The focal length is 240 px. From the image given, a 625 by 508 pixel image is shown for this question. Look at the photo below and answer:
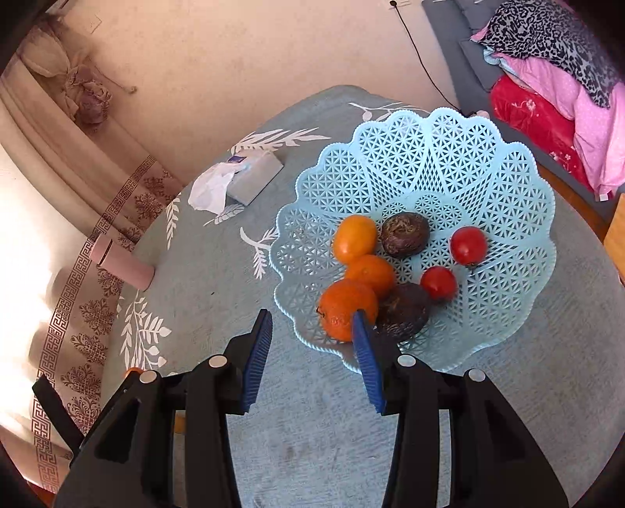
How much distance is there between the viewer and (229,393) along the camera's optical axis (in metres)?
0.065

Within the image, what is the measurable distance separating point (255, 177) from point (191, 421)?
351 mm

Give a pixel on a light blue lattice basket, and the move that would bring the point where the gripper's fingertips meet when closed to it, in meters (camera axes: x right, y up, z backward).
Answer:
(449, 117), offset (0.119, 0.155, -0.026)

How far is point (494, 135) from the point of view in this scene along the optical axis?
0.410ft

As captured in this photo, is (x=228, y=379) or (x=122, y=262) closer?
(x=228, y=379)

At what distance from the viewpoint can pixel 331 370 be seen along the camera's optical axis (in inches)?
6.70

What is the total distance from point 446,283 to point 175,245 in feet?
1.605

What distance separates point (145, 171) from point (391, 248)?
1.239 m

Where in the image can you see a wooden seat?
(615,234)

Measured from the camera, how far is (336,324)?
134mm

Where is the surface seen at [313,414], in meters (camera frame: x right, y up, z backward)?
(0.003, -0.121, -0.156)

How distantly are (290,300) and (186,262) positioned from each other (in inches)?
11.52

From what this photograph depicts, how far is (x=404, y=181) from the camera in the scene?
0.213m

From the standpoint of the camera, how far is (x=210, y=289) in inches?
12.15

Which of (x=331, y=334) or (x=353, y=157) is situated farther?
(x=353, y=157)

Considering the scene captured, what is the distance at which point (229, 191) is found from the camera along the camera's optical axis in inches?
13.26

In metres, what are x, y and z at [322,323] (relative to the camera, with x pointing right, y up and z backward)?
(0.008, -0.042, -0.146)

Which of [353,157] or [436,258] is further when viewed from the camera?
[353,157]

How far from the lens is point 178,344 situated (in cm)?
28.7
